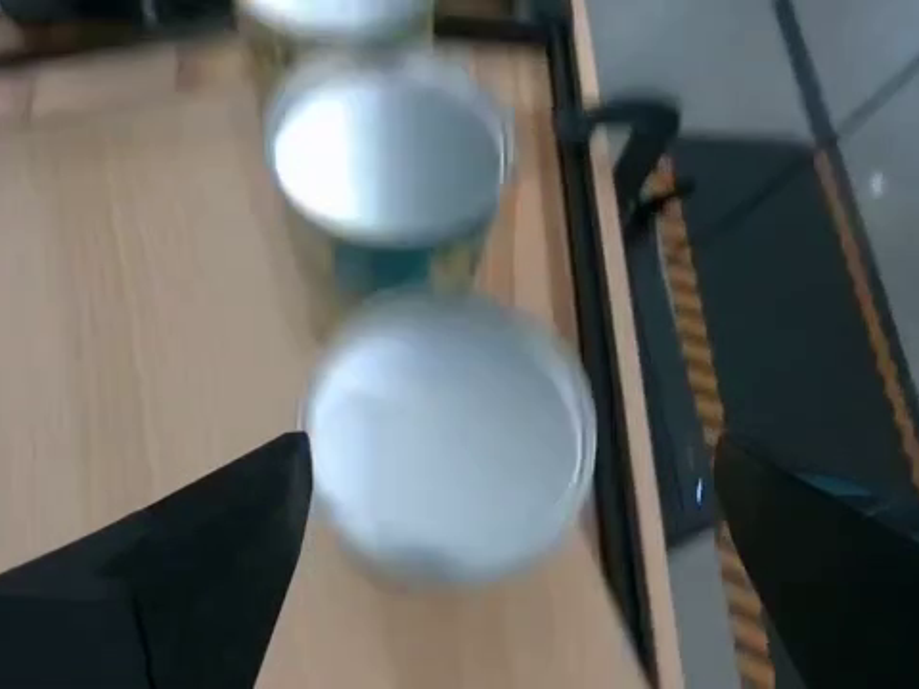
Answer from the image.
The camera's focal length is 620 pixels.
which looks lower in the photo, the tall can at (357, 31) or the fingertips the fingertips
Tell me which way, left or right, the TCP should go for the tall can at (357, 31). left
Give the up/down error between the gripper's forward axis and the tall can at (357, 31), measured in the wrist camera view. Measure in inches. up by 3.1 inches
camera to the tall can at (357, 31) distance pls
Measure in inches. 7.2 inches
